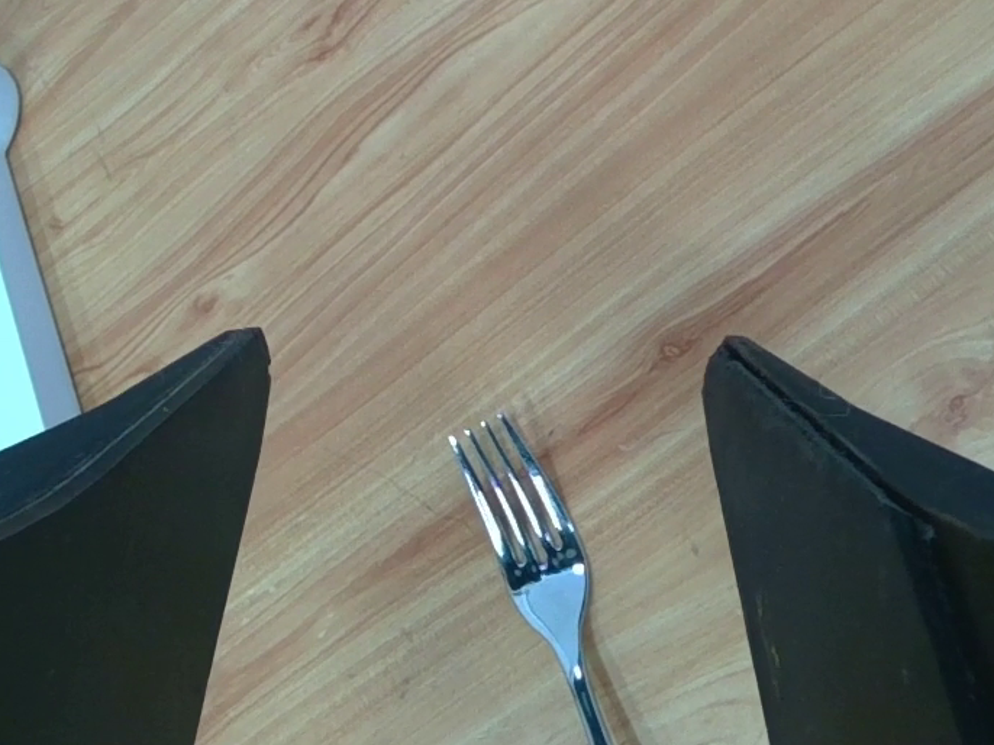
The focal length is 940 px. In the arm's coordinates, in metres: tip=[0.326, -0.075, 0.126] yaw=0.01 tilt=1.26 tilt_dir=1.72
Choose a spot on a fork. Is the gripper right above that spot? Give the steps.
Fork: at (539, 560)
Going straight down, the gripper lands at: (648, 451)
Error right in the image ≈ -0.030 m
Error up in the image ≈ -0.027 m
Image right, in the arm's axes = (cos(yaw), sin(yaw)) = (cos(0.01), sin(0.01)) = (1.000, 0.010)
Image up, in the arm's axes = (-sin(yaw), cos(yaw)) = (-0.010, 1.000)
Move = error right · image right + error up · image up = -0.030 · (1.000, 0.010) + (-0.027) · (-0.010, 1.000) = (-0.030, -0.027) m
Target = tip + move = (0.326, -0.075) + (-0.030, -0.027) = (0.296, -0.102) m
Length of the move = √((-0.030)² + (-0.027)²) = 0.040 m
Lined up (within 0.02 m)? 0.040 ≥ 0.02, so no
